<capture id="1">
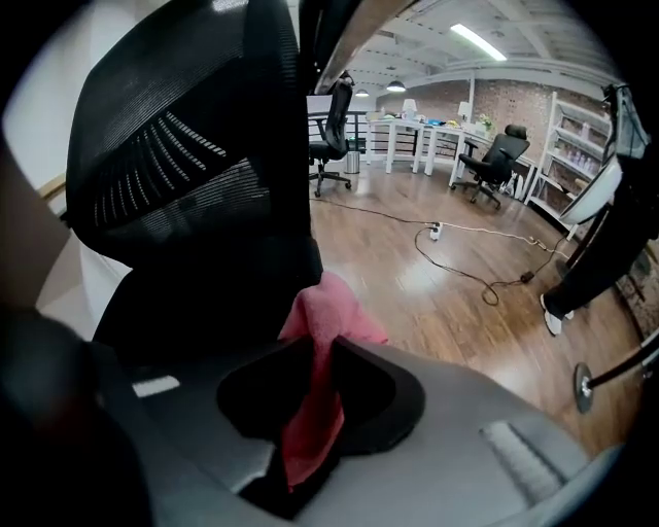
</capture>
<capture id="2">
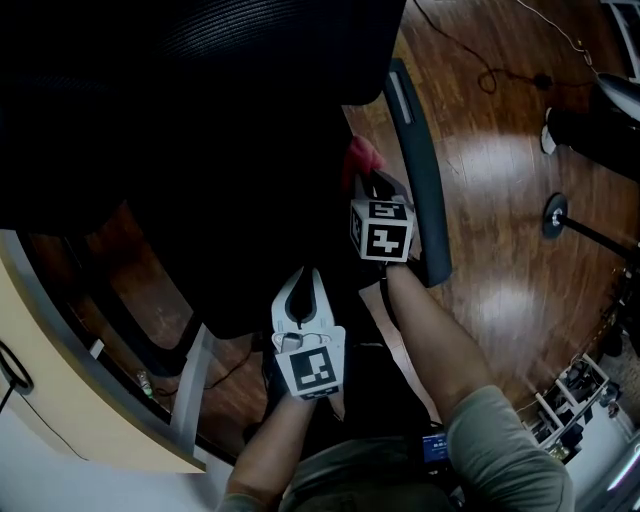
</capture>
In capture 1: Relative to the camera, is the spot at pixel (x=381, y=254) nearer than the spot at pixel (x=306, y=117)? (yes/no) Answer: No.
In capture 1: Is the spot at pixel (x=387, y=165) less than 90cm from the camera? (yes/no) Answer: No.
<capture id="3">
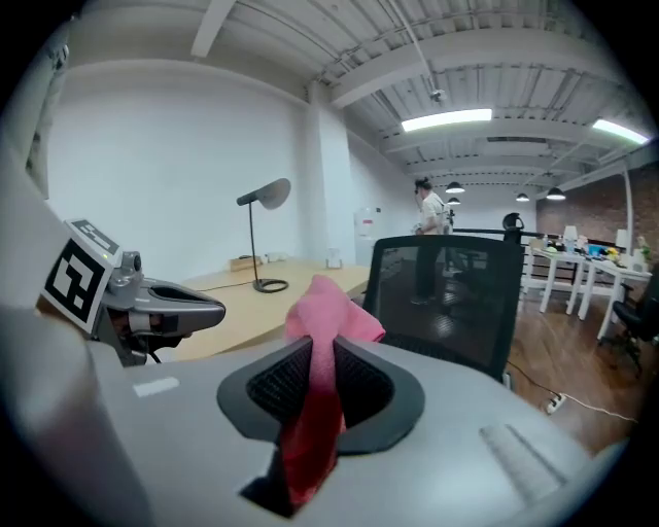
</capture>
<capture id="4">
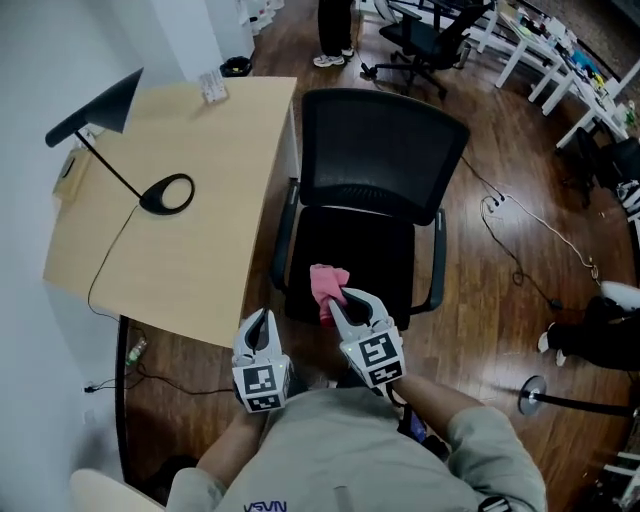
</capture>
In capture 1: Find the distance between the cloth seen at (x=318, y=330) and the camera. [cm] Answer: 10.3cm.
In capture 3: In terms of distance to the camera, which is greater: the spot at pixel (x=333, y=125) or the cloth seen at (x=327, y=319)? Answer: The spot at pixel (x=333, y=125).
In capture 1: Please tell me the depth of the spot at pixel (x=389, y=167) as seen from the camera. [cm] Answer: 201.4cm.
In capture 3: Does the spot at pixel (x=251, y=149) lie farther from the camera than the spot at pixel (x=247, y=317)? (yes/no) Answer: Yes.
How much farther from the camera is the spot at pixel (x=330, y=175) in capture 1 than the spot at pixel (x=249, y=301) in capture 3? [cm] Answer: 103.5cm.
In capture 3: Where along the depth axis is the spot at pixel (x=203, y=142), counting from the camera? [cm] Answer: 86.8cm.
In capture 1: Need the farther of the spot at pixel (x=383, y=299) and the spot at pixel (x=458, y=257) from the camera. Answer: The spot at pixel (x=458, y=257).
